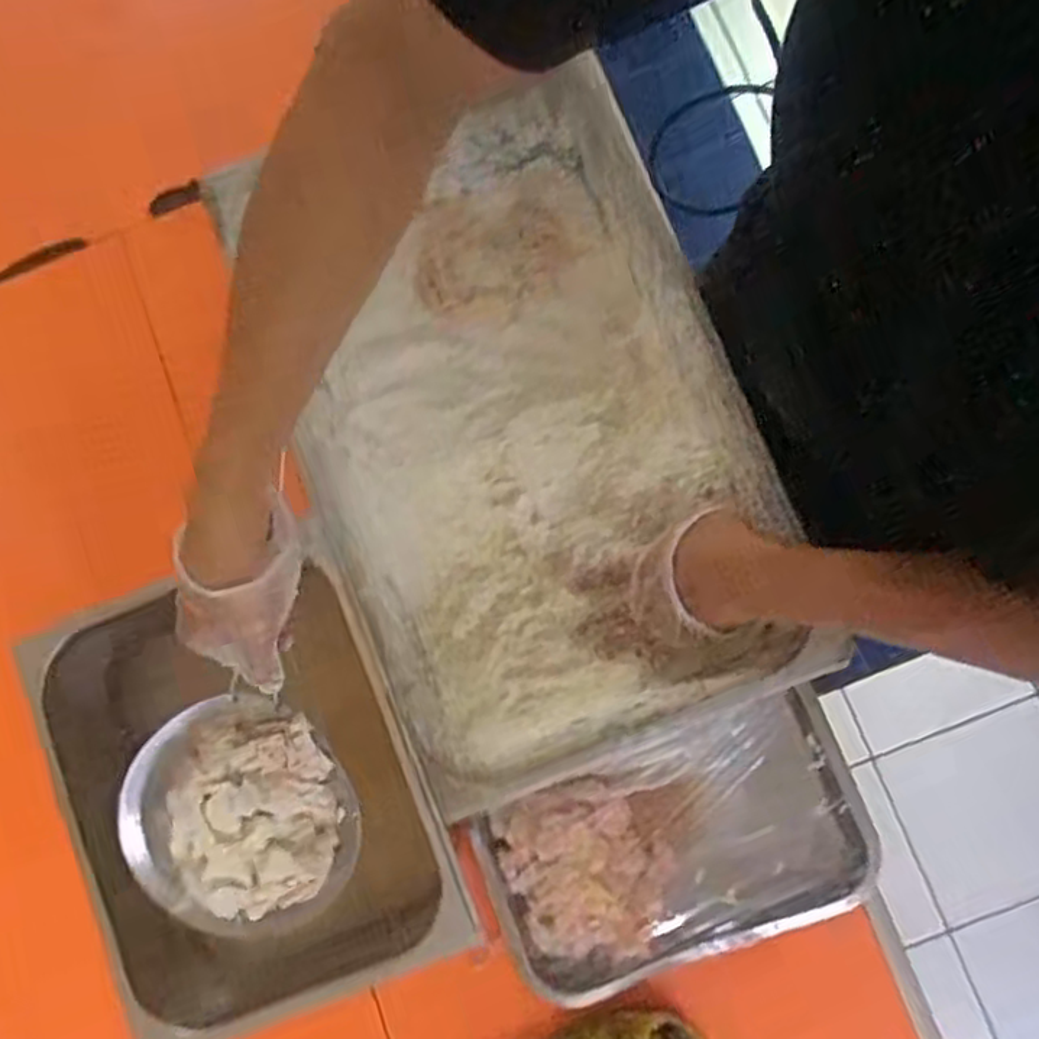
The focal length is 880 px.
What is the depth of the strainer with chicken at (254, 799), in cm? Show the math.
Edges: (236, 688), (236, 939)
Actual span ~ 18.1 cm
Apparent span = 939 - 688 = 251 px
Depth = focal length * actual span / apparent span = 880 * 18.1 / 251 = 63.5 cm
